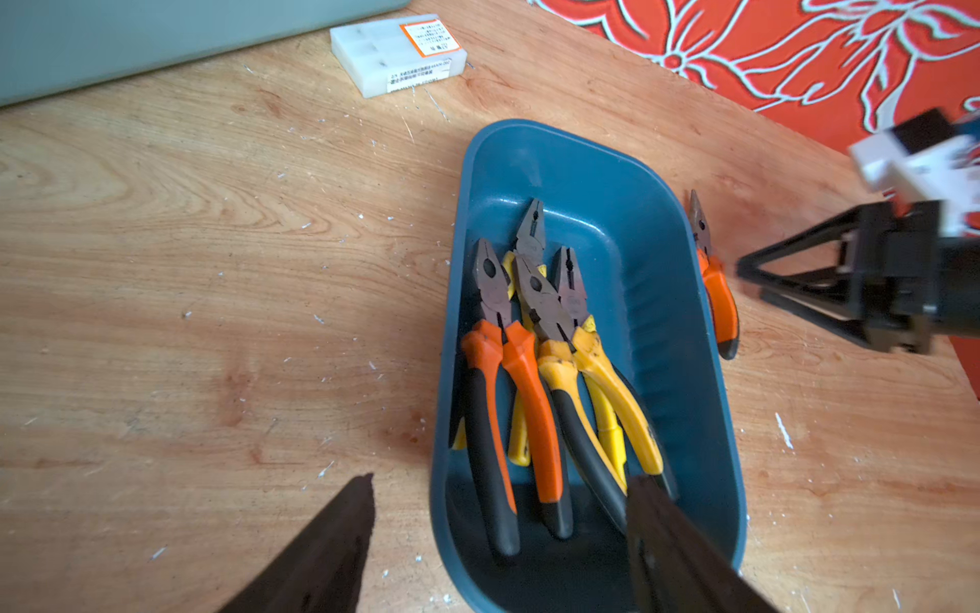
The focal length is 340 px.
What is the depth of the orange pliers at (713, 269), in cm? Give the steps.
True size ≈ 15.7 cm
Opposite edges: (697, 194), (733, 357)
Apparent size = sqrt((733 - 697)^2 + (357 - 194)^2) = 167 px
Distance = focal length * true size / apparent size = 340 * 15.7 / 167 = 32.0 cm
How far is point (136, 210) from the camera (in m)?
0.184
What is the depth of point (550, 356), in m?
0.199
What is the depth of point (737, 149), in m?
0.437
